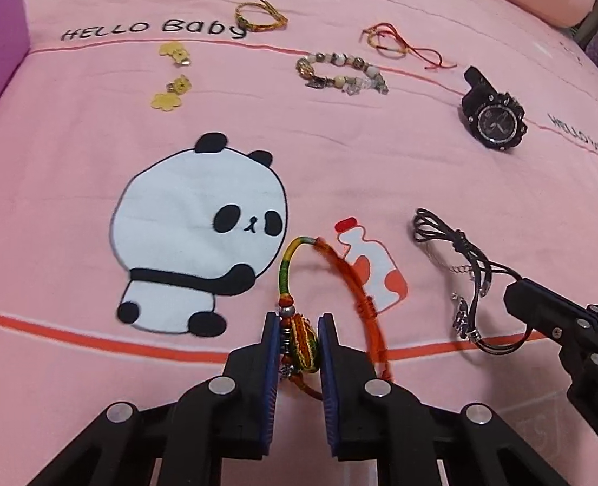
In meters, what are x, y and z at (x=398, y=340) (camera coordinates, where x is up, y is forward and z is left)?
(-0.048, 0.155, -0.049)

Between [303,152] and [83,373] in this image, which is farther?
[303,152]

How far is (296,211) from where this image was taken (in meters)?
0.179

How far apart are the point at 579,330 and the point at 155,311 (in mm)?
188

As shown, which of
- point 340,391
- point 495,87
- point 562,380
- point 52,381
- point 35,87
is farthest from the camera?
point 495,87

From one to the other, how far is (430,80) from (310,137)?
0.173m

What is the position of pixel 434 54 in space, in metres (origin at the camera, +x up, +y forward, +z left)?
(0.221, 0.322, -0.160)

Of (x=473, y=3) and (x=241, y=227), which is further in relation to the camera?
(x=473, y=3)

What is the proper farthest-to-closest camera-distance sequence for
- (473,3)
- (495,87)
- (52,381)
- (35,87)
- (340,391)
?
(473,3) → (495,87) → (35,87) → (52,381) → (340,391)

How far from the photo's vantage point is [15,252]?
0.134 metres

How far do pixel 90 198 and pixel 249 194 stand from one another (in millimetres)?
92

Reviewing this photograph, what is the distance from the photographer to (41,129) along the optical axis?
0.565 feet

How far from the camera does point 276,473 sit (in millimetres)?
118

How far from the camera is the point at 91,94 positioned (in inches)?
7.62

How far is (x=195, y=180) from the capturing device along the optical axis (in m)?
0.176

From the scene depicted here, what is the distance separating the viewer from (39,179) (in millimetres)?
155

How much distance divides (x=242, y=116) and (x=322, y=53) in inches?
4.52

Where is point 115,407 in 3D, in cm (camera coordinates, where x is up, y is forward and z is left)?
(-3.9, 6.4, 4.4)

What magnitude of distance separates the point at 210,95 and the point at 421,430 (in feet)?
0.742

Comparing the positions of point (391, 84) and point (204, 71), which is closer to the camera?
point (204, 71)

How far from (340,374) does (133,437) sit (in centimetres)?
5.6

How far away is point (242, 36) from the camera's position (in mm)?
258

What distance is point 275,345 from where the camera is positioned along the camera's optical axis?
3.87 inches
